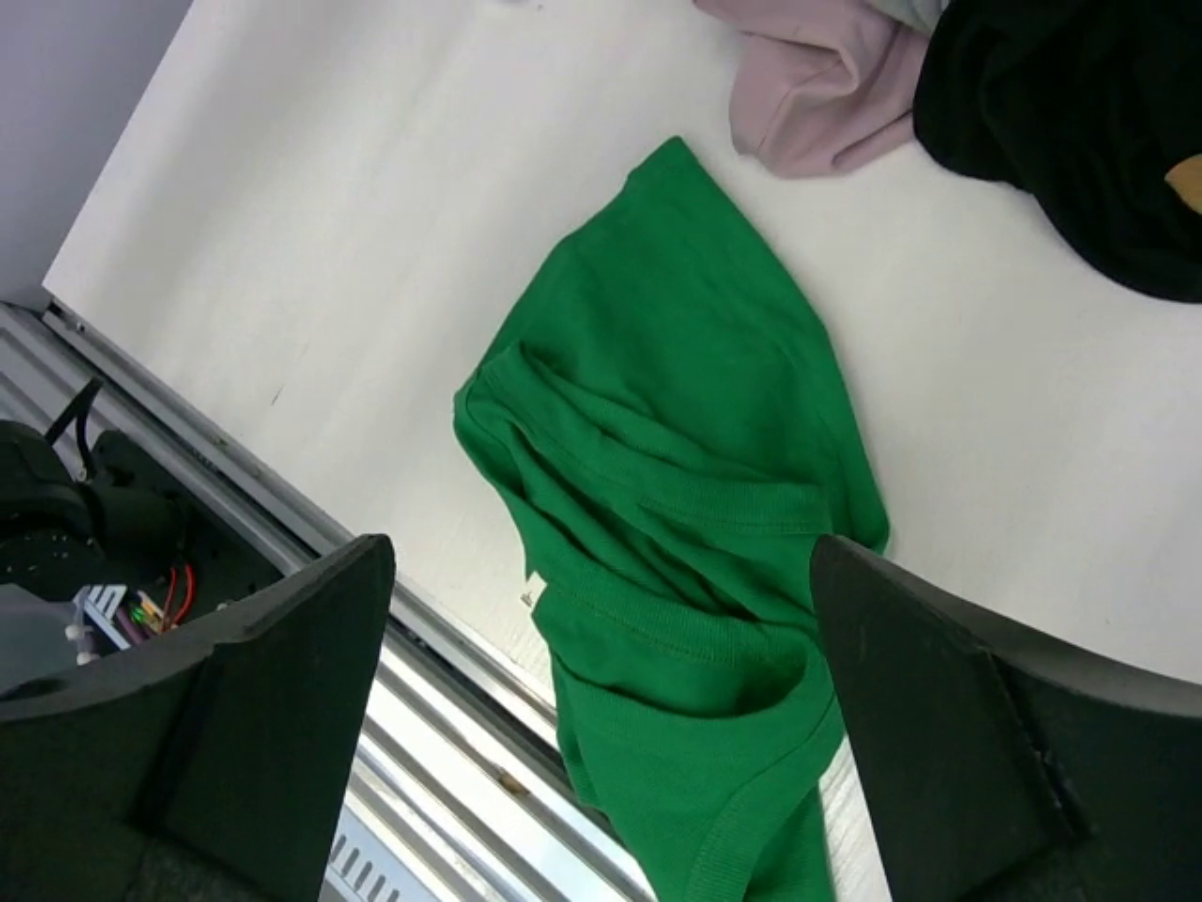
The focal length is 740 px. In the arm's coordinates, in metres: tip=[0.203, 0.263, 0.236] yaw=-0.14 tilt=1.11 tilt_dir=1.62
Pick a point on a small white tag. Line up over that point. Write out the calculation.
Small white tag: at (528, 600)
Where the gripper would land: (762, 585)
Offset right in the picture ≈ -0.120 m
Offset up in the picture ≈ -0.005 m
Picture right, in the arm's axes = (cos(yaw), sin(yaw)) = (cos(-0.14), sin(-0.14)) = (0.990, -0.140)
Picture up, in the arm's axes = (-sin(yaw), cos(yaw)) = (0.140, 0.990)
Move = offset right × picture right + offset up × picture up = -0.120 × (0.990, -0.140) + (-0.005) × (0.140, 0.990) = (-0.119, 0.012) m
Goal = tip + move = (0.203, 0.263) + (-0.119, 0.012) = (0.084, 0.275) m
Length of the move = √((-0.119)² + 0.012²) = 0.120 m
Lined up before moving (within 0.02 m)? 0.120 ≥ 0.02, so no
